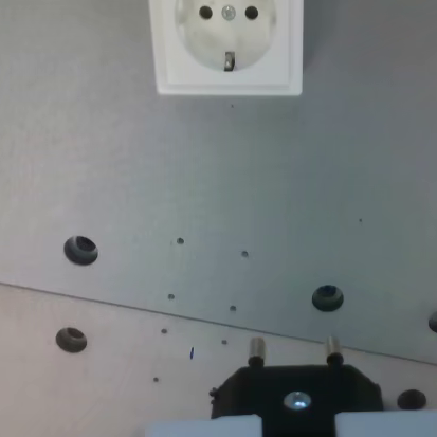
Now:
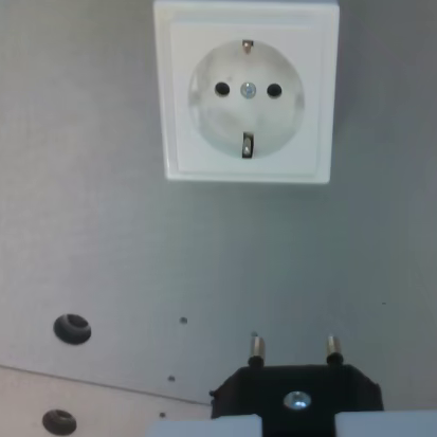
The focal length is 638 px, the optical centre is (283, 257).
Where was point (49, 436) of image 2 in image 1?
[61, 354]
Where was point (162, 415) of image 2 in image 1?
[164, 331]
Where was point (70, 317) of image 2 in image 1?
[78, 239]
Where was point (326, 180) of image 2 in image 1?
[299, 92]
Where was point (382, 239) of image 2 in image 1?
[356, 159]
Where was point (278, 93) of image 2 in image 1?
[255, 15]
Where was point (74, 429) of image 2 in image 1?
[85, 346]
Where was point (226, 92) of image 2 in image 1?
[209, 15]
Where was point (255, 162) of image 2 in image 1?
[235, 75]
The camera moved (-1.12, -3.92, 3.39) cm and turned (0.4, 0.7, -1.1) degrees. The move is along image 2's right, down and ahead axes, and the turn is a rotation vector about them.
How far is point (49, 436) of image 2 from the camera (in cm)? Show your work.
In image 1: (61, 354)
Lens distortion: small
Corrected for the turn = (61, 354) rotated by (-0.4, -0.7, 1.1) degrees = (50, 355)
Disparity in y = 355 - 436 = -81 px
Pixels from centre = 355 - 257 = 98 px
Depth = (focal length * move down - pixels from centre * move ahead) / disparity = (638 * (-3.92) - 98 * 3.39) / (-81) = (-2500.96 - 332.22) / (-81) = -2833.18 / (-81) = 35.0 cm
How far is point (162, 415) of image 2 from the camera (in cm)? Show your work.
In image 1: (164, 331)
Lens distortion: small
Corrected for the turn = (164, 331) rotated by (-0.4, -0.7, 1.1) degrees = (154, 333)
Disparity in y = 333 - 415 = -82 px
Pixels from centre = 333 - 257 = 76 px
Depth = (focal length * move down - pixels from centre * move ahead) / disparity = (638 * (-3.92) - 76 * 3.39) / (-82) = (-2500.96 - 257.64) / (-82) = -2758.6 / (-82) = 33.6 cm
